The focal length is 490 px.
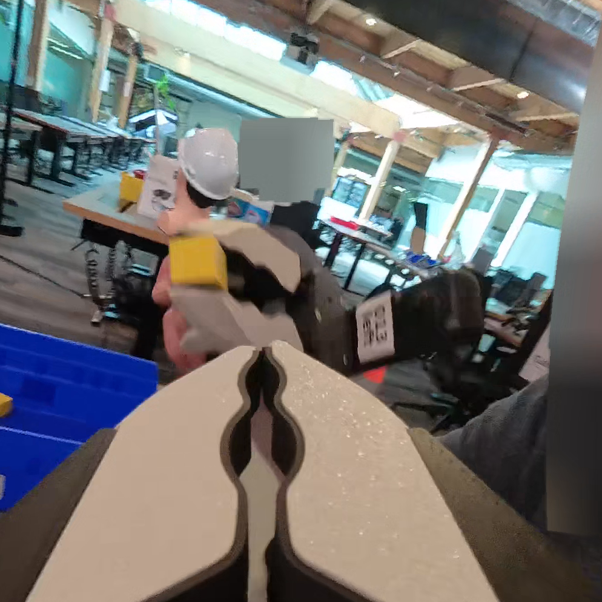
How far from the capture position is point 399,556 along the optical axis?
6.6 centimetres

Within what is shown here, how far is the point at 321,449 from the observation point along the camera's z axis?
0.282 feet

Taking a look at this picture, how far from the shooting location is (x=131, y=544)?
0.06 meters

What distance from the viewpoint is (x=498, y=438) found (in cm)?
43.0

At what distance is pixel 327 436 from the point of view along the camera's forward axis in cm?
9.0

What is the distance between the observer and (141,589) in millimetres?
58

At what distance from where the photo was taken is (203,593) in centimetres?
6.0

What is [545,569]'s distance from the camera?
0.215 feet

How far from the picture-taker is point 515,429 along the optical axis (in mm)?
422
